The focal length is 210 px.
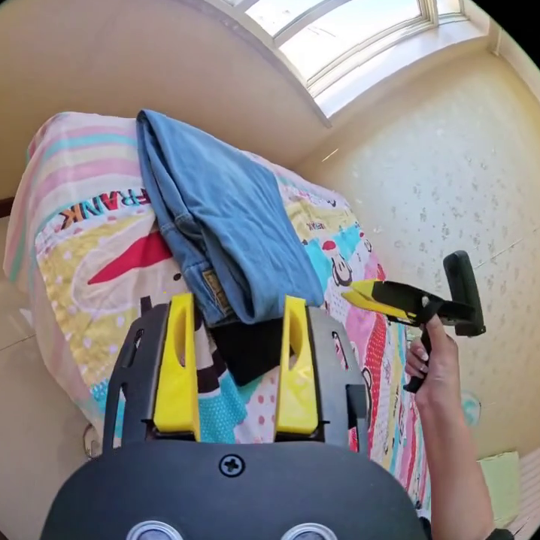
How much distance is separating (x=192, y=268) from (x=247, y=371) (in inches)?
4.14

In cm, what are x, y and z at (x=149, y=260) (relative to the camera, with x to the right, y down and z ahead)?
(-10.0, -1.0, 15.9)

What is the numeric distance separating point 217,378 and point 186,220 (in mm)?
135

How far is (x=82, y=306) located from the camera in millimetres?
112

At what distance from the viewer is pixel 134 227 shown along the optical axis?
6.16 inches

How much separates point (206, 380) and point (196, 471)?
0.410ft

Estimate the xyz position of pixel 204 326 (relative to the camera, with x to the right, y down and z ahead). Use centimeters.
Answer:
(-5.4, 4.7, 16.8)

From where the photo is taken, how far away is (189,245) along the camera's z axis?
0.574ft

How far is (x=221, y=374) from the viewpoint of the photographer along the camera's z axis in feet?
0.529

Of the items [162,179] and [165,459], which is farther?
[162,179]

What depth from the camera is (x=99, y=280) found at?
0.124 meters

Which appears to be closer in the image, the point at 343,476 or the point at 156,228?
the point at 343,476

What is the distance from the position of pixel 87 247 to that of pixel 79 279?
2.6 centimetres

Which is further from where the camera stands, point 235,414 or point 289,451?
point 235,414

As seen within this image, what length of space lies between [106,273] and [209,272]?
0.278 ft

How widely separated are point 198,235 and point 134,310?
0.268 ft

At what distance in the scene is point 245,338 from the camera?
0.618ft

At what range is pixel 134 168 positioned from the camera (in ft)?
0.582

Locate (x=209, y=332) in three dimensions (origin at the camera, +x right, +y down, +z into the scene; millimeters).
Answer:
(-51, 52, 171)

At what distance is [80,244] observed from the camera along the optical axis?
4.80 inches

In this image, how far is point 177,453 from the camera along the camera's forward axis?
0.124 feet
